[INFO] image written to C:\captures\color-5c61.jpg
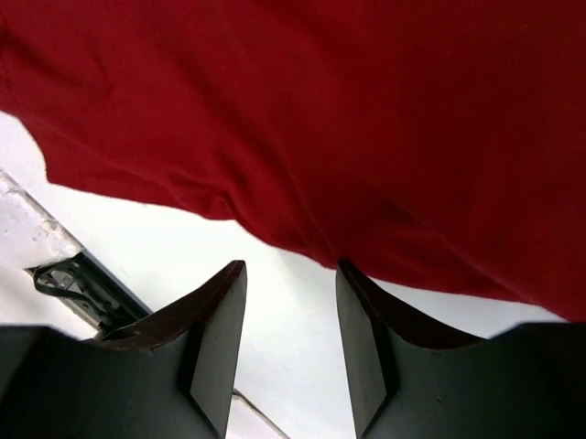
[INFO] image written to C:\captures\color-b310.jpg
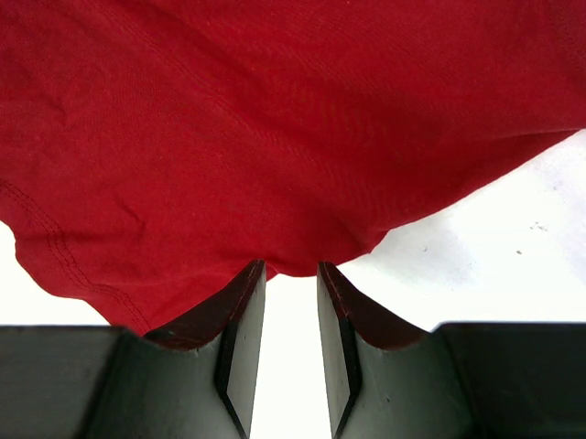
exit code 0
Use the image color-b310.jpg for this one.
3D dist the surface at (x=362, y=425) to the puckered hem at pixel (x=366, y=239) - 13.5 centimetres
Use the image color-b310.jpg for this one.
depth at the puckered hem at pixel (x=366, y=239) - 19.3 centimetres
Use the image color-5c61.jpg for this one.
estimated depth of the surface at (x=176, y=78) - 13.8 centimetres
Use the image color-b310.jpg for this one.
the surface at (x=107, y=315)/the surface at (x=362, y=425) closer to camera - the surface at (x=362, y=425)
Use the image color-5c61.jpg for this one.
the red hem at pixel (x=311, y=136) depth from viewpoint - 13.3 centimetres
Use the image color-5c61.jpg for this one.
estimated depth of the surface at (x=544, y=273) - 12.7 centimetres
